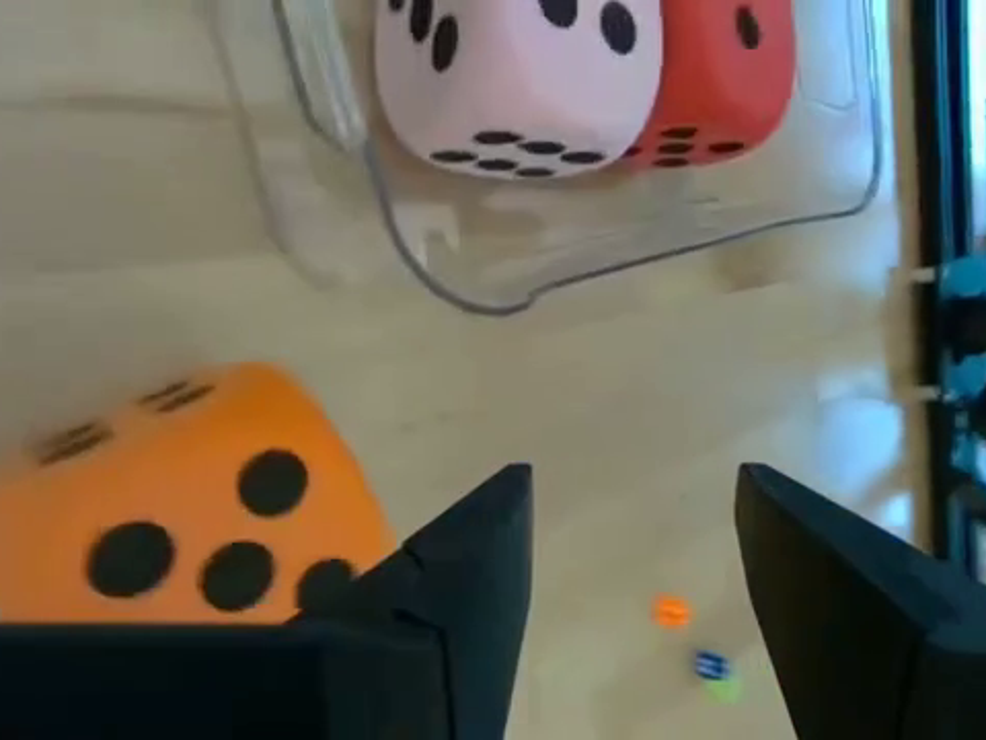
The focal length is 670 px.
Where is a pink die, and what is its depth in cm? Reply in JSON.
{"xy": [516, 79], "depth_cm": 21.8}
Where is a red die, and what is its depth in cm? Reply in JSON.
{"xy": [732, 54], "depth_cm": 28.5}
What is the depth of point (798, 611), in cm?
8.3
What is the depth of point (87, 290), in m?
0.21
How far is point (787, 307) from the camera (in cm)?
49.0
